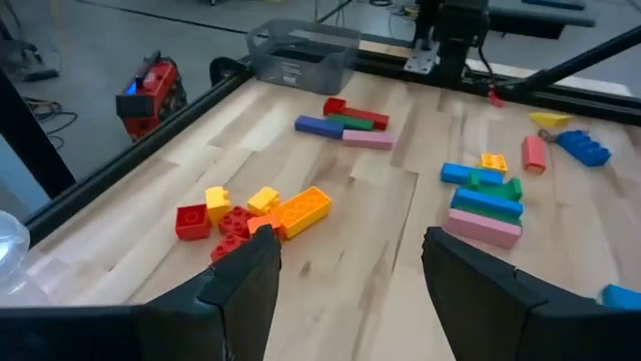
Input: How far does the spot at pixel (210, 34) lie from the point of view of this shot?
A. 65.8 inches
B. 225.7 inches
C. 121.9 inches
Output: C
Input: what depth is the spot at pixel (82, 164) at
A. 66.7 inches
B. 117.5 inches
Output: A
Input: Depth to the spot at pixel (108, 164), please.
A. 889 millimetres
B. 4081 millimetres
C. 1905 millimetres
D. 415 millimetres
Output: D
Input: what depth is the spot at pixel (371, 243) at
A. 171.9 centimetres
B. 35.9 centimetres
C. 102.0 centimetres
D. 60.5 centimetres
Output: B
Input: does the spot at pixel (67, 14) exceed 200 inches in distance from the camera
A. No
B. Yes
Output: A
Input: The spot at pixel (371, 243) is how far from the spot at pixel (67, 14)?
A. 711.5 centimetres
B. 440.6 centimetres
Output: B
